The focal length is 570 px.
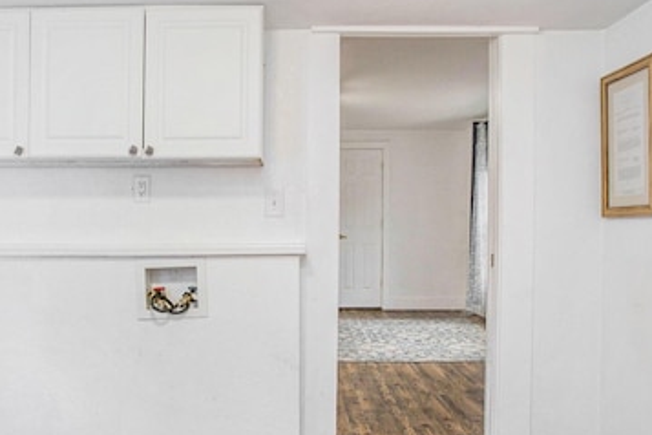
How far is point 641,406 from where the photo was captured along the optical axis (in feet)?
8.43

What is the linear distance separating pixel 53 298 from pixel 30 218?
17.8 inches

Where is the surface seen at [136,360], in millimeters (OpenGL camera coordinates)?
(-859, -643, -2503)

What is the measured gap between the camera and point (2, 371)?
245 centimetres

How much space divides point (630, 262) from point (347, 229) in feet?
14.8

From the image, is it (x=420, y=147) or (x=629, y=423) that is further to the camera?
(x=420, y=147)

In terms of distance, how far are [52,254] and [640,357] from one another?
2566 millimetres

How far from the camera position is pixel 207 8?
2.36 m

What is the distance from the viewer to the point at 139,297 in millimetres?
2497

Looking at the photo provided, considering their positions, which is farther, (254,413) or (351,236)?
(351,236)

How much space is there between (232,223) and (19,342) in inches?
43.5

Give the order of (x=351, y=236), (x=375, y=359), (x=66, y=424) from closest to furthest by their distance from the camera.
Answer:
(x=66, y=424) < (x=375, y=359) < (x=351, y=236)

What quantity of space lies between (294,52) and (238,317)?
1.27 metres

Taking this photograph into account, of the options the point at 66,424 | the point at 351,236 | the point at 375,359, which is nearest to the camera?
the point at 66,424

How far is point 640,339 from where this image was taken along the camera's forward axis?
8.51 feet

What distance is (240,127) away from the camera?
7.86 feet

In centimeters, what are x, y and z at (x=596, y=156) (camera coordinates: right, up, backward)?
(126, 29, -287)

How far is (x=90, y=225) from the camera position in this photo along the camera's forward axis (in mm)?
2652

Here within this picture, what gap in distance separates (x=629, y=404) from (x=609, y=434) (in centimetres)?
23

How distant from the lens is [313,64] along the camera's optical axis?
2708 millimetres

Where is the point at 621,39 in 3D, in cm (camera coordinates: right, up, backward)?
(130, 80, -271)

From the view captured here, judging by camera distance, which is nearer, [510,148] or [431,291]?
[510,148]

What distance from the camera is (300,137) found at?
2738mm
